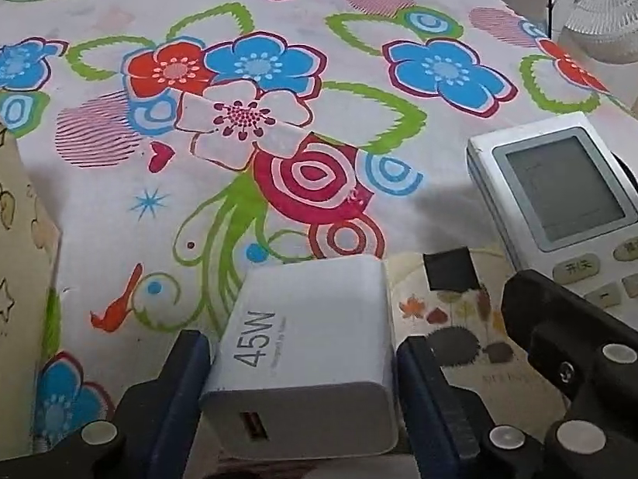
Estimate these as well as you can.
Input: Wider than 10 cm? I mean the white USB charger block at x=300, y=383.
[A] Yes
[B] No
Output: [B]
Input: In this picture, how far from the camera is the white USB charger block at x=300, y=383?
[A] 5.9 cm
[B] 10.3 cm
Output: [B]
